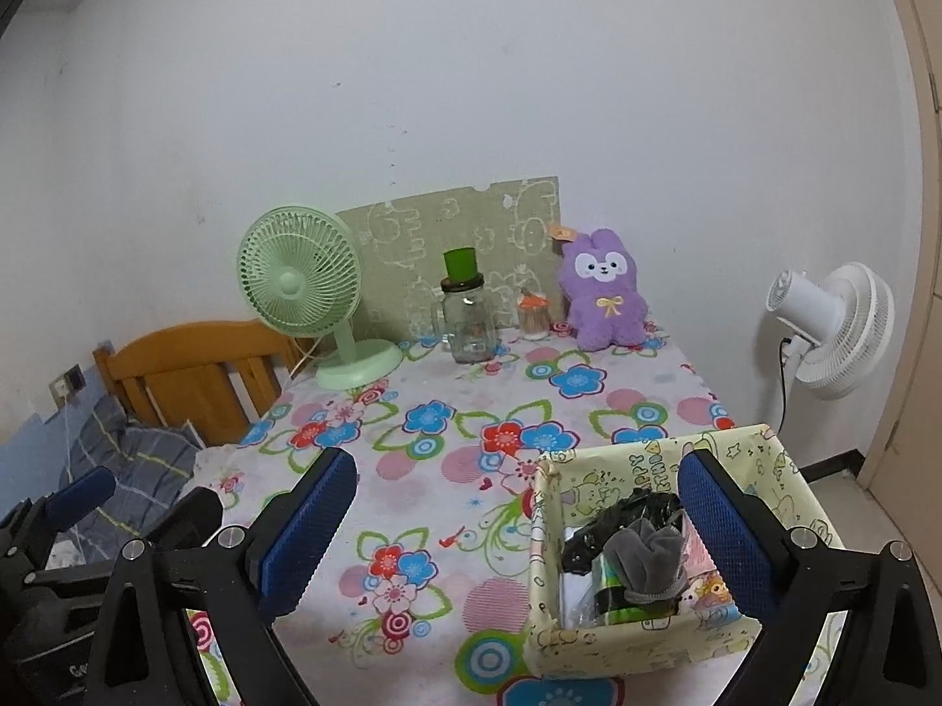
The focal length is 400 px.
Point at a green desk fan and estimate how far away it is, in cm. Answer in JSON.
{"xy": [297, 256], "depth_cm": 50.8}
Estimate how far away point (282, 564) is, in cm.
6.3
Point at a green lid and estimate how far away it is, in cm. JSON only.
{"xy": [459, 262], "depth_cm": 61.8}
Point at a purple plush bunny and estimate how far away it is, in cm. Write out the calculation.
Position in the image: (596, 274)
Endpoints: (569, 298), (636, 283)
Apparent span = sqrt((636 - 569)^2 + (298 - 283)^2) = 69 px
Actual span ≈ 11.8 cm
Distance = focal length * actual span / apparent span = 400 * 11.8 / 69 = 68.4 cm
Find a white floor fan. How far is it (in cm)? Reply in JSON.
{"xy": [842, 320], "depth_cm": 57.5}
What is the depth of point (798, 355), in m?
0.656
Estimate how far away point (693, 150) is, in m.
0.656
